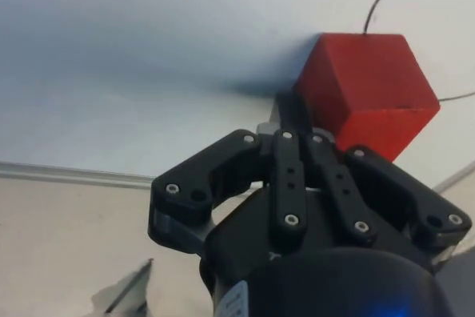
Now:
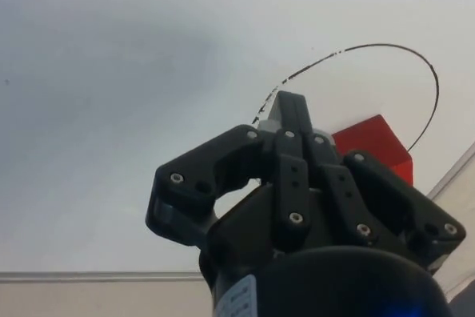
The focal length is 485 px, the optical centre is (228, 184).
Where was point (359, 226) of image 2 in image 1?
moved
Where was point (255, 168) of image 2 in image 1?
moved
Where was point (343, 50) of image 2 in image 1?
out of view
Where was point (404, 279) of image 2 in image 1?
on the gripper
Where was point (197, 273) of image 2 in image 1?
hidden
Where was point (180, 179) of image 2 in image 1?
moved
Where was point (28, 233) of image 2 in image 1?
[16, 105]
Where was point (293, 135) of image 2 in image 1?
moved
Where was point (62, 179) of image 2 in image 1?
[82, 21]
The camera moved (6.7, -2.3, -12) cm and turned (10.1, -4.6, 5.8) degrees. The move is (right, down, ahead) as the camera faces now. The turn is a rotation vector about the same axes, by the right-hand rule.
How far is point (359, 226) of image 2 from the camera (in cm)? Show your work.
Match in image 1: it moved, so can't triangulate
Depth ~ 14.0 cm
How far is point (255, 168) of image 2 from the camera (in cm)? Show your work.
Match in image 1: it moved, so can't triangulate
Depth ~ 19.4 cm
